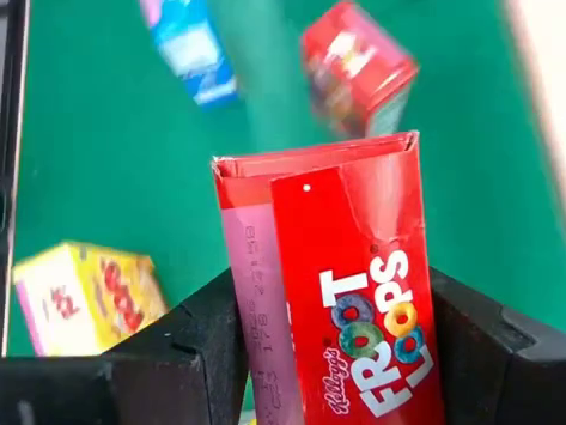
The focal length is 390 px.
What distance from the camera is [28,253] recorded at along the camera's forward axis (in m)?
0.400

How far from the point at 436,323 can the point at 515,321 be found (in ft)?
0.056

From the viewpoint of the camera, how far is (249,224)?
79 millimetres

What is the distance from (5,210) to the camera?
40.4cm

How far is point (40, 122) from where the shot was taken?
16.96 inches

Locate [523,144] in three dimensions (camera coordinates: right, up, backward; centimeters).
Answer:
(22.4, 6.3, -34.9)

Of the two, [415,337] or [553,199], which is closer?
[415,337]

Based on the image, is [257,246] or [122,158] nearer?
[257,246]

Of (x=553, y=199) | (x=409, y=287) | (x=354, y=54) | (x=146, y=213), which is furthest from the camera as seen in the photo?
(x=146, y=213)

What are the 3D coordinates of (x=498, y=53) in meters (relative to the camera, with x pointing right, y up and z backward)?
(0.212, 0.157, -0.370)

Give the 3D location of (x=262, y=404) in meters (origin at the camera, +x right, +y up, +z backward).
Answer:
(-0.004, -0.040, -0.082)

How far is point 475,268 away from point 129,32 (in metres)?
0.434

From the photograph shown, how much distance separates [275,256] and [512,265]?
1.071 feet

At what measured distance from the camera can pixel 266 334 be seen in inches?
3.14

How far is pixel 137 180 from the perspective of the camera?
0.399 metres

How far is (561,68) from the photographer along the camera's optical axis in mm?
212

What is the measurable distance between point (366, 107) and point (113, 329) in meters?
0.227

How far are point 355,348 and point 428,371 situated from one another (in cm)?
1.6

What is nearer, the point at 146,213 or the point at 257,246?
the point at 257,246

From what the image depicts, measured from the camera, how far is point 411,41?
387 millimetres

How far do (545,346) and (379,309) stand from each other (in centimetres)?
2.7

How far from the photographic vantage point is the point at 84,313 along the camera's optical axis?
0.259 m

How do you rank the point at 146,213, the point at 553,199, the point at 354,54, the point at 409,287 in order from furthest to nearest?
the point at 146,213, the point at 553,199, the point at 354,54, the point at 409,287
